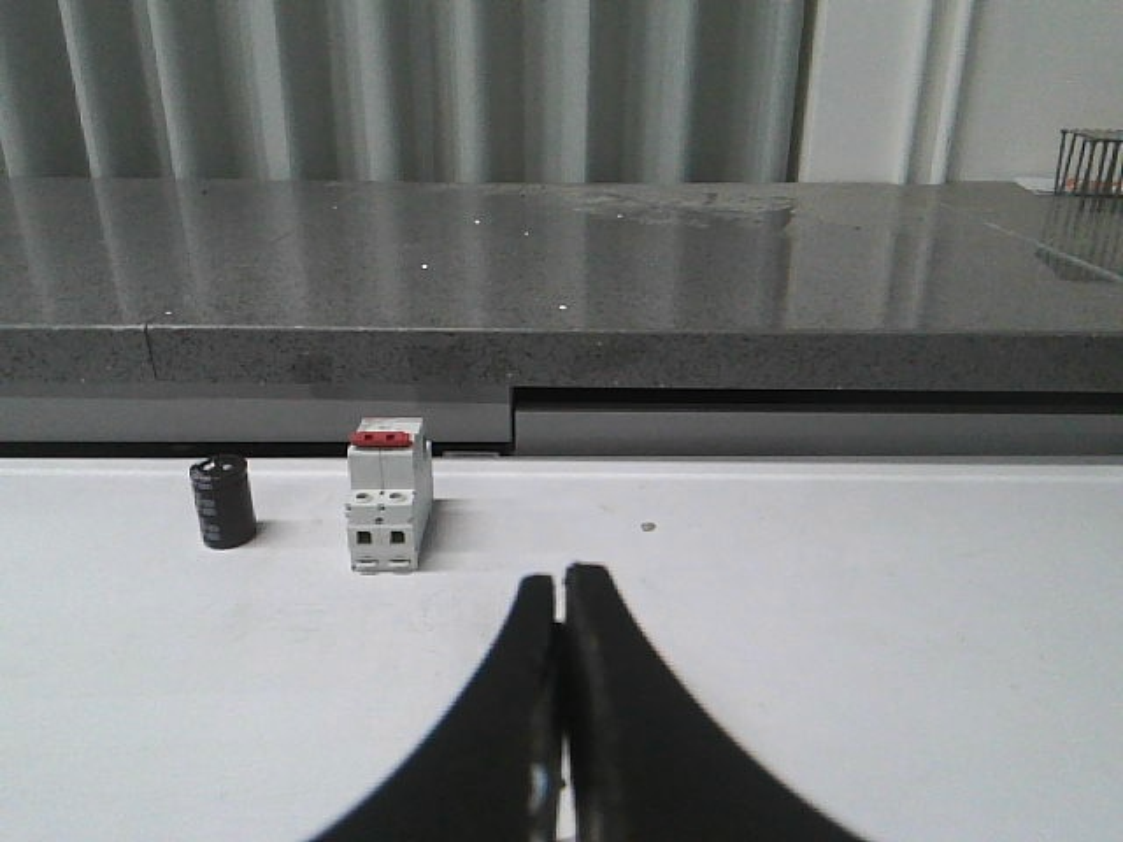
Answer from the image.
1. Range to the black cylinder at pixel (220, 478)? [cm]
47.3 centimeters
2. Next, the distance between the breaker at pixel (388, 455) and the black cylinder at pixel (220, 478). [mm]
96 millimeters
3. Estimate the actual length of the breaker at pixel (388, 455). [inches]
3.3 inches
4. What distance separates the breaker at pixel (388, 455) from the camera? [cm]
45.8 centimeters
